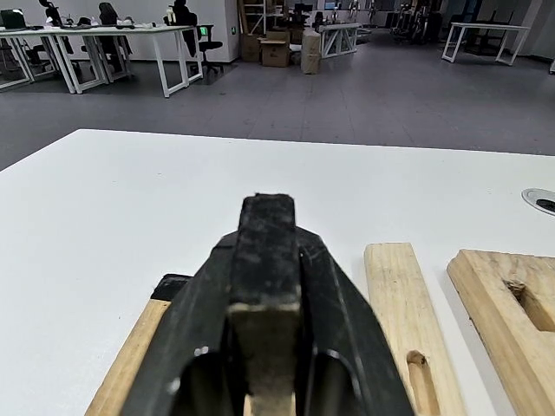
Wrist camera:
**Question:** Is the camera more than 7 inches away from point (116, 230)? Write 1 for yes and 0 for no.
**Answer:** 1

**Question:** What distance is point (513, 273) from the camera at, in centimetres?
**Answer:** about 17.8 centimetres

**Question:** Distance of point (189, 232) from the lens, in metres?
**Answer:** about 0.247 metres

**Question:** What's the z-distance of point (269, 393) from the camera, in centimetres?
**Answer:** about 6.9 centimetres

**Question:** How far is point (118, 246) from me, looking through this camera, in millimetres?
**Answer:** about 234 millimetres

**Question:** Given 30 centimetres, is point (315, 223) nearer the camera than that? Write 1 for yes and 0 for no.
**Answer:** 1

